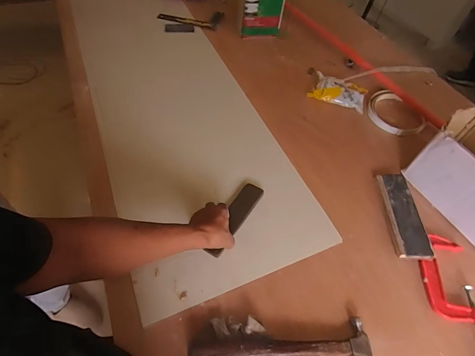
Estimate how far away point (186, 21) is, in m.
1.23
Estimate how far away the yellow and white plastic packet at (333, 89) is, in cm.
97.6
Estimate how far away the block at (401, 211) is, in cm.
72.3
